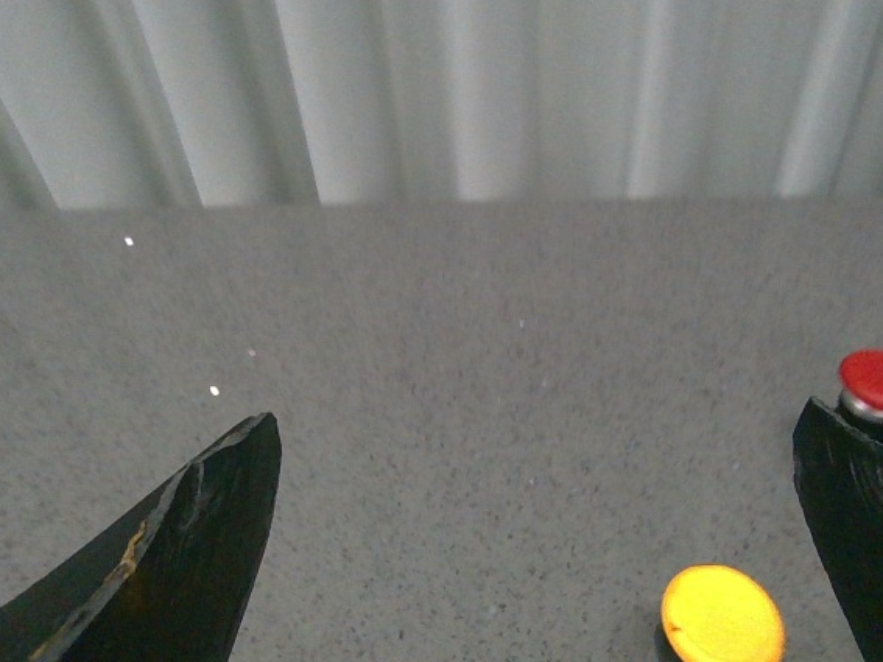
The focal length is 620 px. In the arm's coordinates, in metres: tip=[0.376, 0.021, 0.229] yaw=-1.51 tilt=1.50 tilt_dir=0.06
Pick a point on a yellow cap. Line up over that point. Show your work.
Yellow cap: pixel (720, 616)
Going straight down, the gripper lands: below the picture
Offset right in the picture ~ 0.065 m
Offset up in the picture ~ 0.036 m
Picture right, in the arm's axes = (cos(yaw), sin(yaw)) = (cos(-1.51), sin(-1.51)) = (0.061, -0.998)
Picture up, in the arm's axes = (-sin(yaw), cos(yaw)) = (0.998, 0.061)
Move = offset right * picture right + offset up * picture up = 0.065 * (0.061, -0.998) + 0.036 * (0.998, 0.061) = (0.040, -0.063) m
New position = tip + move = (0.376, 0.021) + (0.040, -0.063) = (0.416, -0.042) m
Distance to move = sqrt(0.040**2 + (-0.063)**2) = 0.075 m
Lined up to begin with (within 0.02 m)? 0.075 >= 0.02, so no
